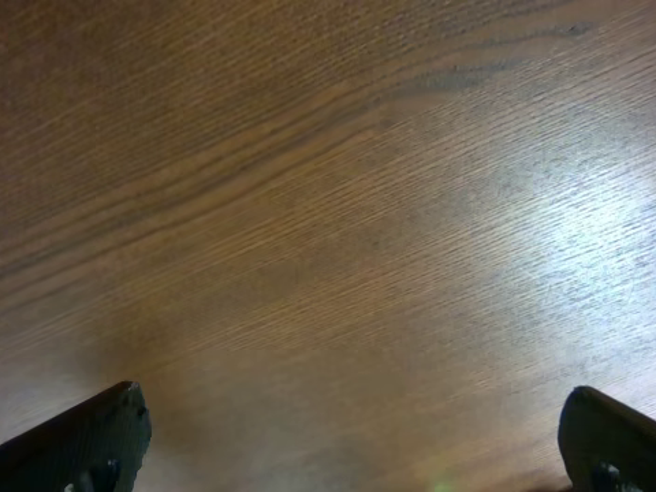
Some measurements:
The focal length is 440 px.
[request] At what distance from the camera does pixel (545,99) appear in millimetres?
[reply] 205 mm.
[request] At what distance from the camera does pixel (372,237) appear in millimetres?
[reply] 236 mm.
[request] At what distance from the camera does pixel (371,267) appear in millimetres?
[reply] 244 mm.
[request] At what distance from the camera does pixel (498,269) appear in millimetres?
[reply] 245 mm.
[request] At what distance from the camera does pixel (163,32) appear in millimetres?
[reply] 195 mm.
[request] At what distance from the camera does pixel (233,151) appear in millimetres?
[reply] 217 mm.
